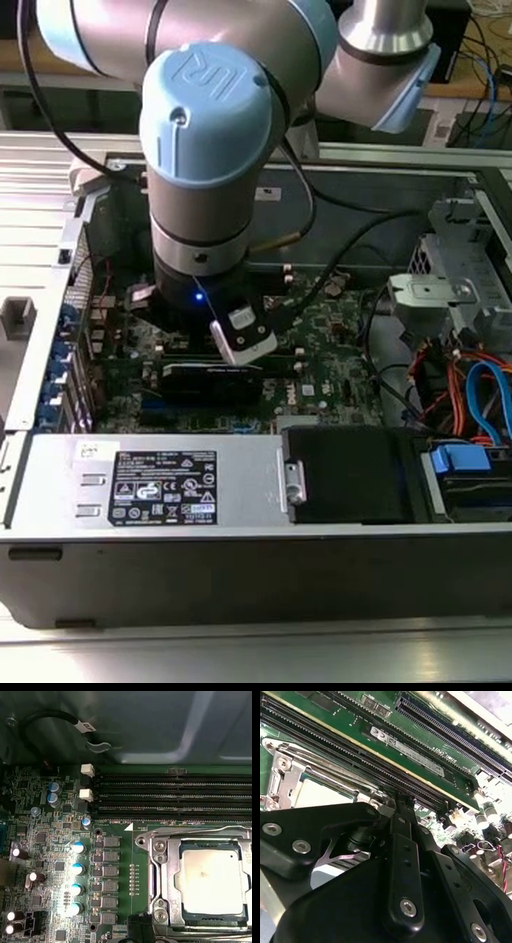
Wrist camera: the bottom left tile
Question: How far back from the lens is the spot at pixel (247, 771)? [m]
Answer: 0.192

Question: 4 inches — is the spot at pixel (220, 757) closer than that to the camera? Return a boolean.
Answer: False

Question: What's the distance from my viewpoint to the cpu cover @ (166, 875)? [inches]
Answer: 6.5

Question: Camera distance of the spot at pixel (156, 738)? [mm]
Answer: 175

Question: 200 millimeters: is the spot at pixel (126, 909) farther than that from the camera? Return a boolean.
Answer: False

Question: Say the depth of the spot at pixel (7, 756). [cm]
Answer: 15.9

